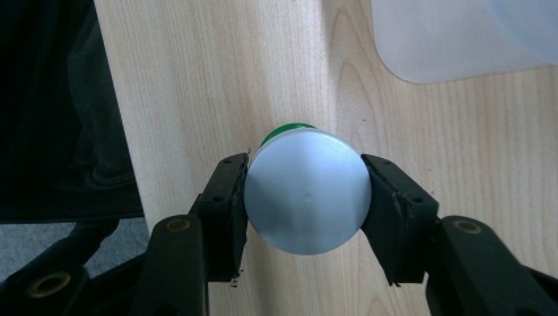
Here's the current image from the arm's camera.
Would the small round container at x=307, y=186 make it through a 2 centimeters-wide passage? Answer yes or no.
no

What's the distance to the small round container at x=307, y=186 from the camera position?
8.8 centimeters

